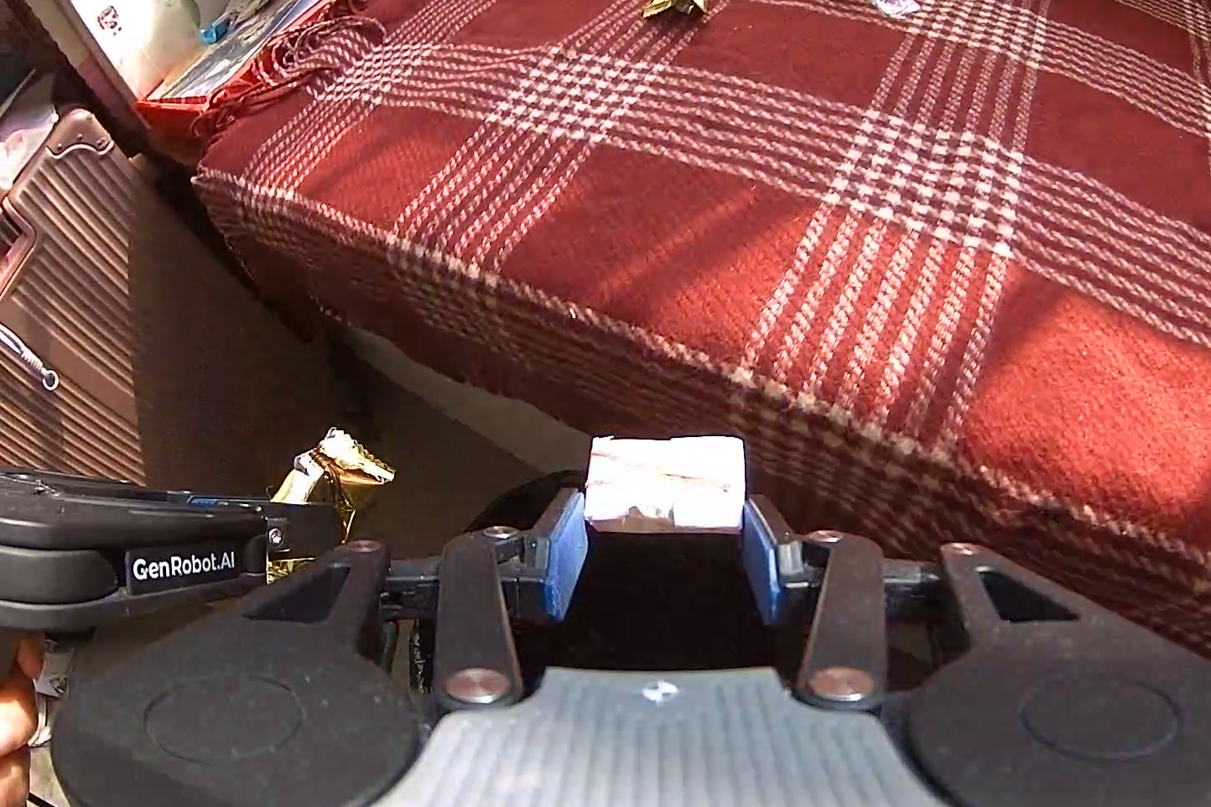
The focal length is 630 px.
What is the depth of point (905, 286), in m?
0.235
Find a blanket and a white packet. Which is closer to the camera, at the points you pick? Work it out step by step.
Blanket: pixel (838, 174), depth ≈ 27.5 cm
White packet: pixel (666, 484), depth ≈ 14.6 cm
Compare the depths: 14.6 < 27.5
Answer: white packet
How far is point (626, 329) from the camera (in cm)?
25.4
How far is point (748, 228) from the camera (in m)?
0.266
